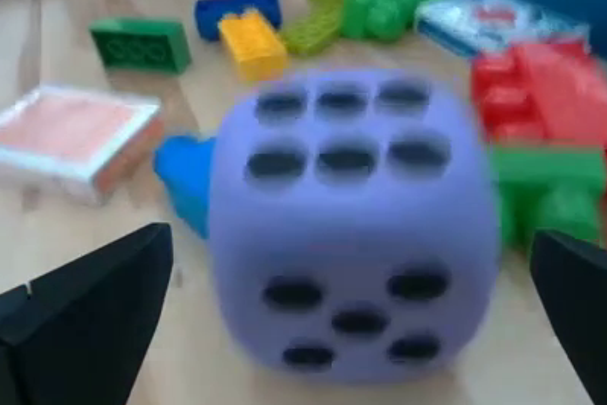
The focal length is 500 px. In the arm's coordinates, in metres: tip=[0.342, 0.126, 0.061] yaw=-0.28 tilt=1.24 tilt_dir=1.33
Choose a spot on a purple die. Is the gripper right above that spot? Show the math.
Purple die: pixel (346, 221)
Where the gripper would land: (356, 245)
Gap right in the picture ≈ -0.002 m
Gap up in the picture ≈ 0.000 m
Picture right, in the arm's axes = (cos(yaw), sin(yaw)) = (cos(-0.28), sin(-0.28)) = (0.961, -0.276)
Picture up, in the arm's axes = (-sin(yaw), cos(yaw)) = (0.276, 0.961)
Move = gap right · picture right + gap up · picture up = -0.002 · (0.961, -0.276) + 0.000 · (0.276, 0.961) = (-0.002, 0.001) m
Target = tip + move = (0.342, 0.126) + (-0.002, 0.001) = (0.340, 0.127) m
Length of the move = √((-0.002)² + 0.001²) = 0.002 m
Lined up (within 0.02 m)? 0.002 < 0.02, so yes
